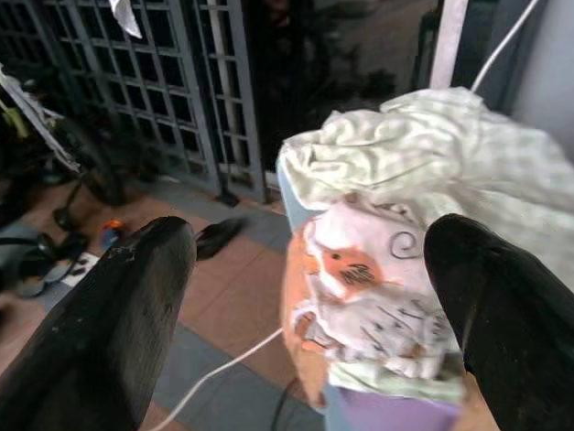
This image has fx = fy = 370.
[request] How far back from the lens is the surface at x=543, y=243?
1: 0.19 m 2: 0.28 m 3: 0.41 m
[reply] 2
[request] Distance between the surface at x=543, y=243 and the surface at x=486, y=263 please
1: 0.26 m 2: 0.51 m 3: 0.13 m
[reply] 1
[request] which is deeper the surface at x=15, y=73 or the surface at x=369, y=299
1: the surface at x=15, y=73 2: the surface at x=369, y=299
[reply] 1
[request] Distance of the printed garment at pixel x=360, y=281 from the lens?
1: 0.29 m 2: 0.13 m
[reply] 1
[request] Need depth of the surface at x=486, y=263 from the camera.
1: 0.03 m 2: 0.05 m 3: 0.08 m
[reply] 3
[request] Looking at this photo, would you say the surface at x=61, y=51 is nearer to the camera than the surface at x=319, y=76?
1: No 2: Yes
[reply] 1
